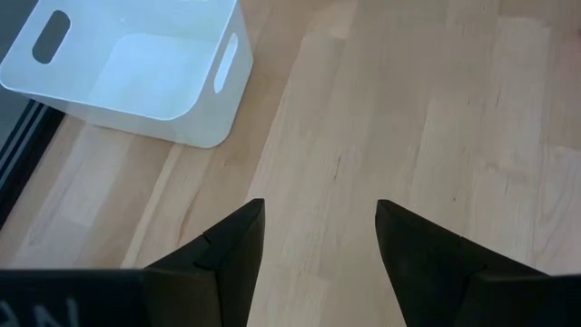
The depth of pixel x=23, y=253 is 29cm.
The estimated depth of pixel x=280, y=215 from the camera is 27cm.
The distance from the camera to pixel x=222, y=190 comes out to 28cm.
A string stretched from pixel x=30, y=54 to pixel x=257, y=69 would measure 21cm.
From where the picture was taken, pixel x=307, y=254 is about 25cm away.
The real-world distance between pixel x=280, y=215 and pixel x=222, y=190 is approximately 6cm.
In the real scene, pixel x=307, y=254 and pixel x=23, y=253 are separated by 28cm, point to point.
